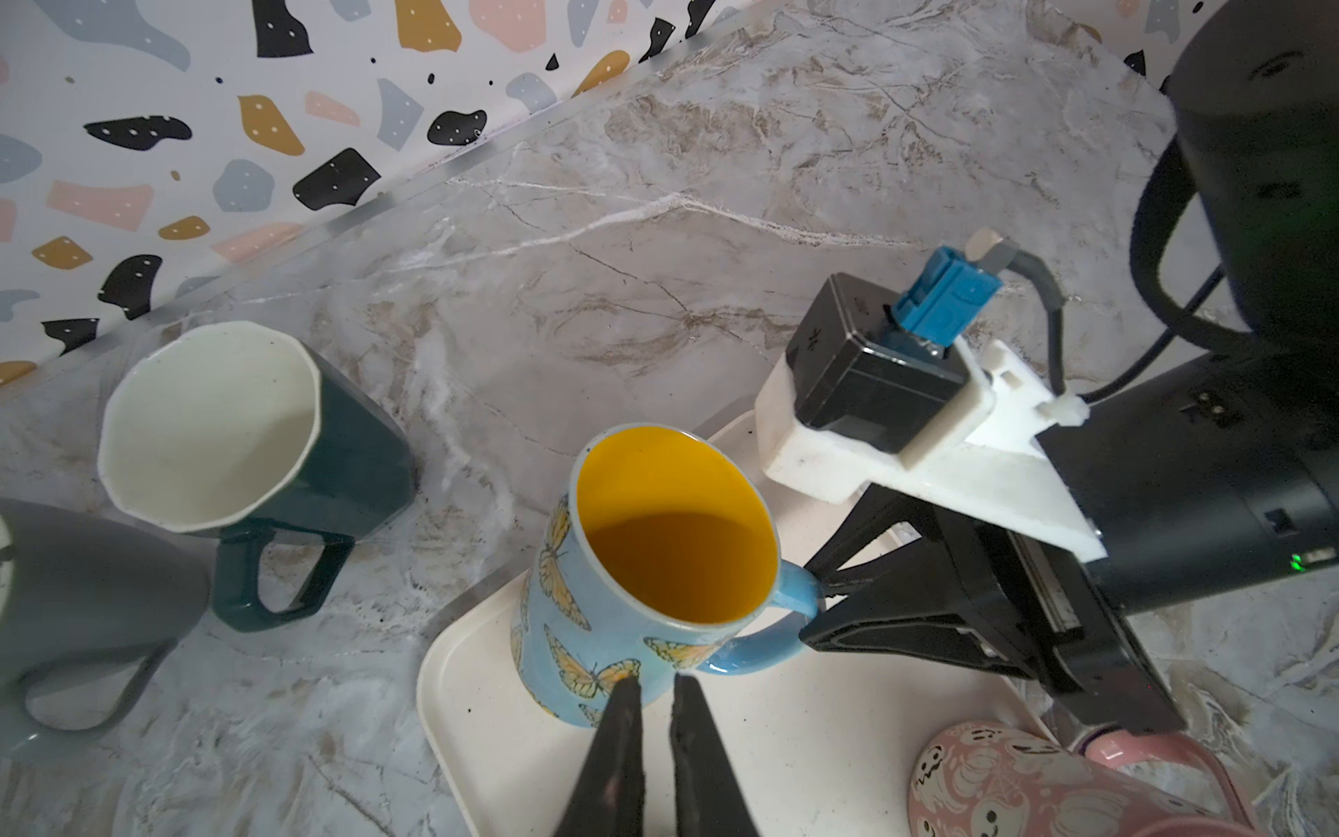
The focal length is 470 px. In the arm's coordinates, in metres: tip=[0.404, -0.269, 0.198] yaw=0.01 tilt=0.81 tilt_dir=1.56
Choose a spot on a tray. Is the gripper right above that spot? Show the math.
Tray: pixel (830, 722)
Going straight down, the gripper lands at: (651, 655)
Gap right in the image ≈ 0.100 m
Gap up in the image ≈ -0.033 m
Image right, in the arm's axes = (cos(yaw), sin(yaw)) = (cos(0.01), sin(0.01)) = (1.000, 0.010)
Image up, in the arm's axes = (-sin(yaw), cos(yaw)) = (-0.010, 1.000)
Move = gap right × image right + gap up × image up = 0.100 × (1.000, 0.010) + (-0.033) × (-0.010, 1.000) = (0.100, -0.032) m
Goal = tip + move = (0.404, -0.269) + (0.100, -0.032) = (0.504, -0.301) m
Distance to move = √(0.100² + (-0.032)²) = 0.105 m
Lined up (within 0.02 m)? 0.105 ≥ 0.02, so no
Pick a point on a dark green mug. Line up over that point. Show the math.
Dark green mug: pixel (248, 448)
Going straight down, the gripper lands at: (651, 655)
Gap right in the image ≈ -0.204 m
Gap up in the image ≈ 0.096 m
Image right, in the arm's axes = (cos(yaw), sin(yaw)) = (cos(0.01), sin(0.01)) = (1.000, 0.010)
Image up, in the arm's axes = (-sin(yaw), cos(yaw)) = (-0.010, 1.000)
Move = gap right × image right + gap up × image up = -0.204 × (1.000, 0.010) + 0.096 × (-0.010, 1.000) = (-0.205, 0.094) m
Goal = tip + move = (0.404, -0.269) + (-0.205, 0.094) = (0.199, -0.175) m
Distance to move = √((-0.205)² + 0.094²) = 0.226 m
Lined up already (within 0.02 m)? 0.226 ≥ 0.02, so no
